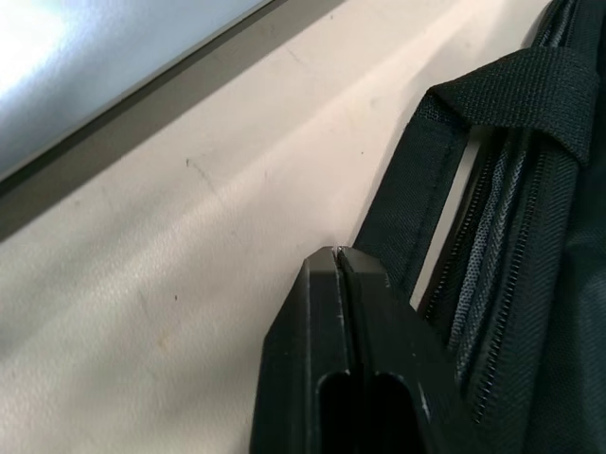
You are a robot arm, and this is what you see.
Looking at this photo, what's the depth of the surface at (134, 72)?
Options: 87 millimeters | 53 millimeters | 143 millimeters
87 millimeters
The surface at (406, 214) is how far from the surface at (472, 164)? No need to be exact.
31 millimeters.
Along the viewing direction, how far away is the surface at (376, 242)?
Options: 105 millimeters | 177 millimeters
105 millimeters
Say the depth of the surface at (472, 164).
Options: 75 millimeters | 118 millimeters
118 millimeters
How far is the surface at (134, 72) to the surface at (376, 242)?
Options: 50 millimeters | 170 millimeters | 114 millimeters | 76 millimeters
76 millimeters
